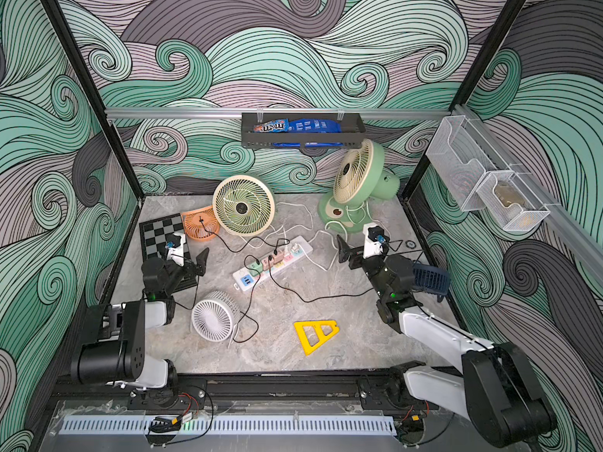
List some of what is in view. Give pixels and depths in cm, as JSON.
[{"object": "white round desk fan", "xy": [214, 319], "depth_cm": 78.7}, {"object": "white perforated cable duct", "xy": [69, 424], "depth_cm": 71.2}, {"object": "blue candy packet", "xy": [303, 125], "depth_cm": 93.4}, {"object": "yellow triangle ruler", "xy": [322, 338], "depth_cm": 83.5}, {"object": "cream green round fan", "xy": [244, 205], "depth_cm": 100.3}, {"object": "green pedestal desk fan", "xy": [360, 174], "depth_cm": 88.5}]
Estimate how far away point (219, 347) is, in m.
0.832
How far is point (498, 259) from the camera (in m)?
0.808
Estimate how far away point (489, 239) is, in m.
0.836
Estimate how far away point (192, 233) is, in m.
1.044
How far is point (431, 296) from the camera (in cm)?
93.1
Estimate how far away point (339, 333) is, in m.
0.852
